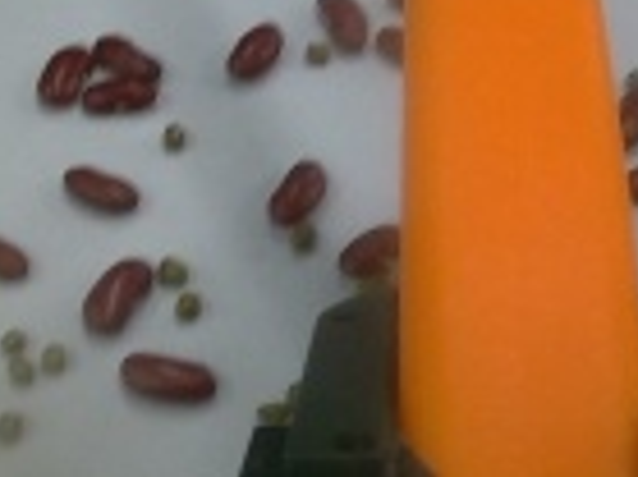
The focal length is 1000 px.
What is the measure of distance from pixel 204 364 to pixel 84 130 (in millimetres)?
60

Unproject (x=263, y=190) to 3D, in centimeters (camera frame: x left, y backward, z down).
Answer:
(1.0, -19.8, -0.9)

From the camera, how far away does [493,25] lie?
0.263 ft

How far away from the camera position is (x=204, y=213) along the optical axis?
0.636 feet

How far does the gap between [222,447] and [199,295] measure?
0.100 ft

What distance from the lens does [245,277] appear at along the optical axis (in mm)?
186

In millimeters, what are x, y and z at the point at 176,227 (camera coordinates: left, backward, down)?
(26, -192, -2)

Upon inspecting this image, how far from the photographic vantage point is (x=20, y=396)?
0.171 metres

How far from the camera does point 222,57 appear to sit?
0.219 m

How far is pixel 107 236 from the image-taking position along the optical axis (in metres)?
0.191

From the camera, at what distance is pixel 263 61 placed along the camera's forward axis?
21.4 centimetres

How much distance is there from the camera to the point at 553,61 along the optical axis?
7.7 centimetres

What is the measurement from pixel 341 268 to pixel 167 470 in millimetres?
49

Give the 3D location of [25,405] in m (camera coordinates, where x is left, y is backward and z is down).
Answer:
(0.048, -0.170, 0.028)

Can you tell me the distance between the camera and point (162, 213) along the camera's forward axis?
0.194 m
